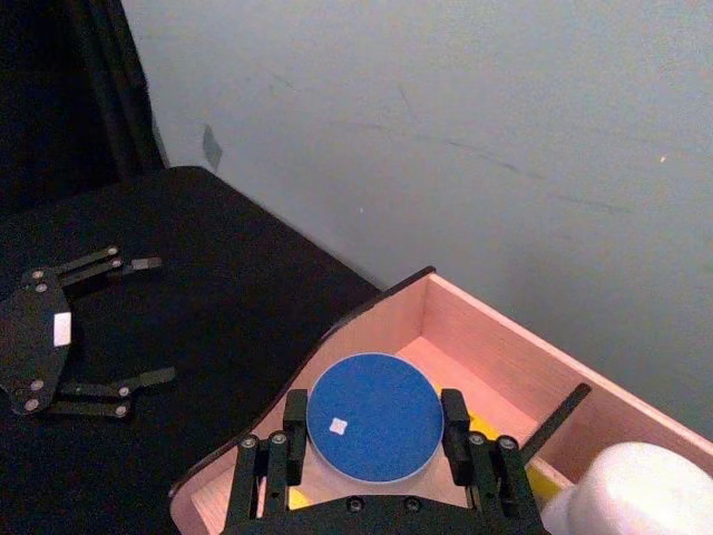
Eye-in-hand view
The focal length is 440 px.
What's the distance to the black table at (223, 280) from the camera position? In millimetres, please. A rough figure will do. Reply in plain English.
Its depth is about 490 millimetres.
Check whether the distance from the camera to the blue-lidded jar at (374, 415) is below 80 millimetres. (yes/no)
no
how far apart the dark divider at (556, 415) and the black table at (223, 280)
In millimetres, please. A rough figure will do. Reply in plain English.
Around 379 millimetres.
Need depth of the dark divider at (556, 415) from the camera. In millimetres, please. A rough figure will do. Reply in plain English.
Roughly 201 millimetres from the viewpoint.
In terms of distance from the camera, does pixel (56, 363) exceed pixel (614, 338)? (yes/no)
no
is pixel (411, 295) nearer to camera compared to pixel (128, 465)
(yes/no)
yes
